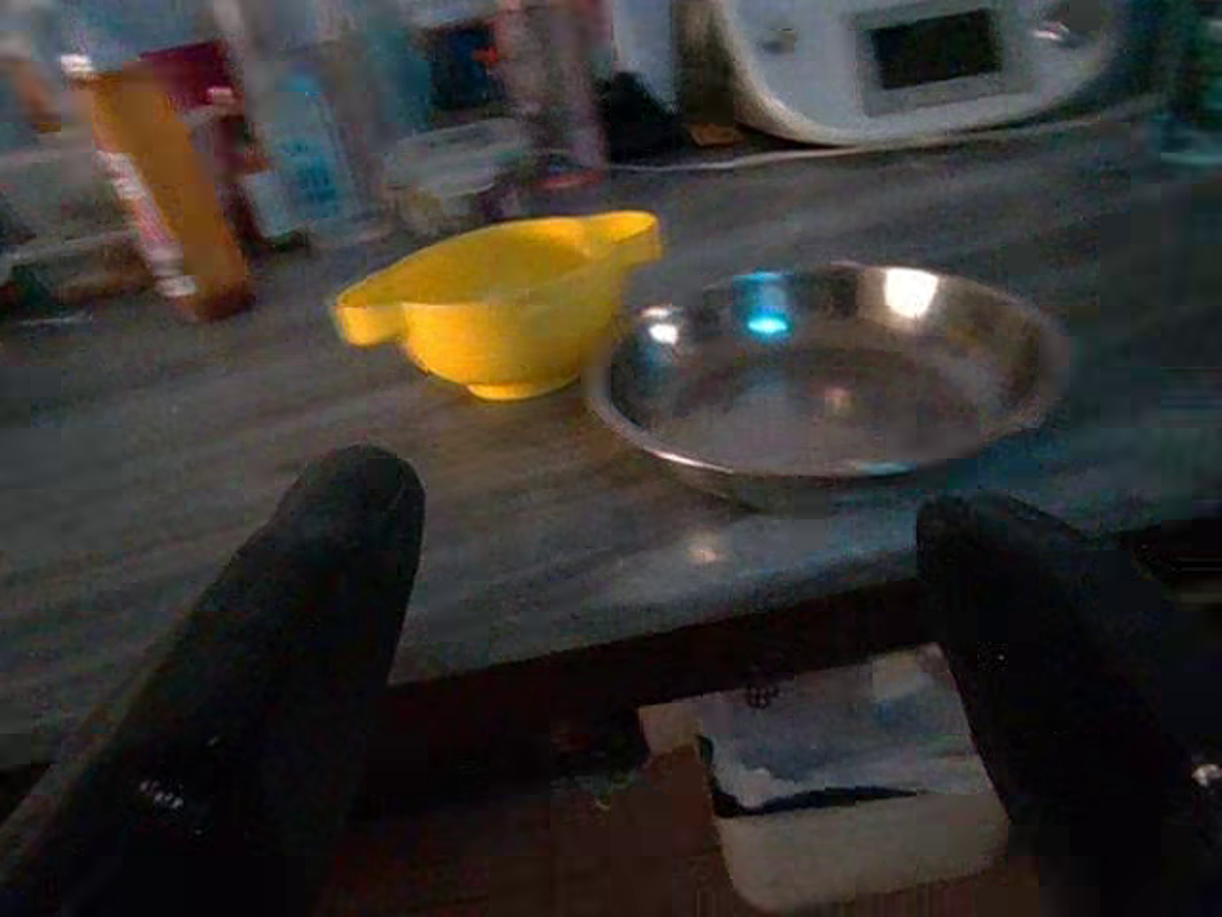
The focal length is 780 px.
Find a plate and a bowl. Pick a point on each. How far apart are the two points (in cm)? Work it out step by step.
Plate: at (835, 383), depth ≈ 28.8 cm
Bowl: at (503, 306), depth ≈ 28.8 cm
Offset across the image ≈ 12.6 cm
Depth offset = 28.8 − 28.8 = 0.0 cm
Total distance = √(offset across the image² + depth offset²) = √(12.6² + 0.0²) = 12.6 cm
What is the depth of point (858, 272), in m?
0.308
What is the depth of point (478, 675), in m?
0.222
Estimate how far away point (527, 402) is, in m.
0.322
